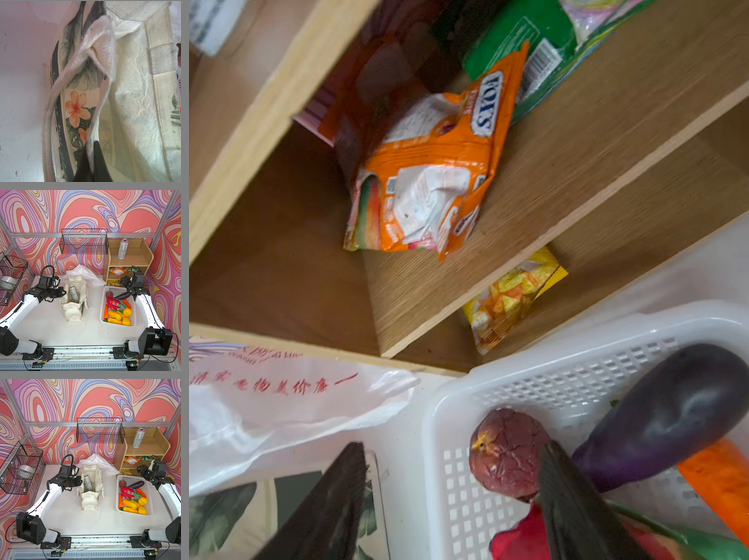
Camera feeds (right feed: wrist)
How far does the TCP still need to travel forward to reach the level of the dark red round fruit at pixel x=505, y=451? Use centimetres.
10.7 centimetres.

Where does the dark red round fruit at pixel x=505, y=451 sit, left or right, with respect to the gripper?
Right.

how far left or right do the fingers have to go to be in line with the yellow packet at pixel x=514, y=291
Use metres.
Right by 0.071 metres.

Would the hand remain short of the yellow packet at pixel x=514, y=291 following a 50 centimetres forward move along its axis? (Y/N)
N.

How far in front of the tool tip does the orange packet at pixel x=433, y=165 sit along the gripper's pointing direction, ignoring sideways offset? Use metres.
0.154 metres.

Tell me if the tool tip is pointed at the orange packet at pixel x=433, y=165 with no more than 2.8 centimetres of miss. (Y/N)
N.

